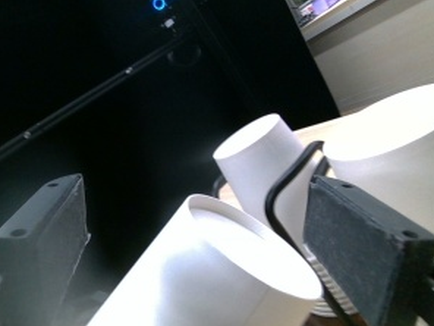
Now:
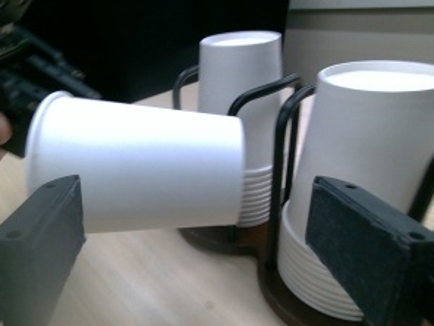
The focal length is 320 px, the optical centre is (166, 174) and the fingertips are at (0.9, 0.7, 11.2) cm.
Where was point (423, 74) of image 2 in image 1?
[432, 101]
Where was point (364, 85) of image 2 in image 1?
[370, 150]
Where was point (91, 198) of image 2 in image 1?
out of view
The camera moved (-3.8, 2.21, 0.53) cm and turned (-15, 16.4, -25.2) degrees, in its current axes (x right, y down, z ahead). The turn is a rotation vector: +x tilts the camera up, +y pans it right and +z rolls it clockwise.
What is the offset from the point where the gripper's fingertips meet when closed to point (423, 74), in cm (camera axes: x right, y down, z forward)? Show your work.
In image 1: (432, 101)
Lens distortion: small
Corrected for the turn = (432, 101) rotated by (15, -16.4, 25.2) degrees = (335, 121)
Shift in x = 335 − 423 = -88 px
Pixels from centre = 335 − 166 = 169 px
Depth = (focal length × move right − pixels from centre × move ahead) ÷ shift = (320 × (-3.8) − 169 × 0.53) ÷ (-88) = (-1216 − 89.57) ÷ (-88) = -1305.57 ÷ (-88) = 14.8 cm
Right of the camera = (x − centre x) × depth ÷ focal length = (423 − 166) × 14.8 ÷ 320 = 11.9 cm
Down from the camera = (y − centre y) × depth ÷ focal length = (74 − 174) × 14.8 ÷ 320 = -4.6 cm
Offset = (right, down, depth) − fingertips = (11.9, -4.6, 14.8) − (0.9, 0.7, 11.2) = (11.0, -5.3, 3.6) cm
Is that point where the fingertips would close? no
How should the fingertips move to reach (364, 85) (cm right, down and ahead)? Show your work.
In image 1: (370, 150)
Lens distortion: small
Corrected for the turn = (370, 150) rotated by (15, -16.4, 25.2) degrees = (272, 136)
Shift in x = 272 − 364 = -92 px
Pixels from centre = 272 − 166 = 106 px
Depth = (focal length × move right − pixels from centre × move ahead) ÷ shift = (320 × (-3.8) − 106 × 0.53) ÷ (-92) = (-1216 − 56.18) ÷ (-92) = -1272.18 ÷ (-92) = 13.8 cm
Right of the camera = (x − centre x) × depth ÷ focal length = (364 − 166) × 13.8 ÷ 320 = 8.5 cm
Down from the camera = (y − centre y) × depth ÷ focal length = (85 − 174) × 13.8 ÷ 320 = -3.8 cm
Offset = (right, down, depth) − fingertips = (8.5, -3.8, 13.8) − (0.9, 0.7, 11.2) = (7.6, -4.5, 2.6) cm
Is that point where the fingertips would close? no
